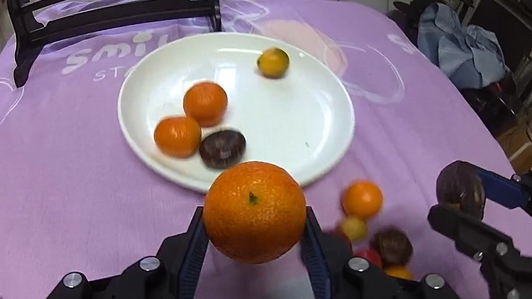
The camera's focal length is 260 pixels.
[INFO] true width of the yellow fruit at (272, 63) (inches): 1.5
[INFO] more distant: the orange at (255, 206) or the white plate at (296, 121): white plate
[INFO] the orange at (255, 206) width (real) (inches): 1.6
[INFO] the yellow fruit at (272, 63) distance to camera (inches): 12.5
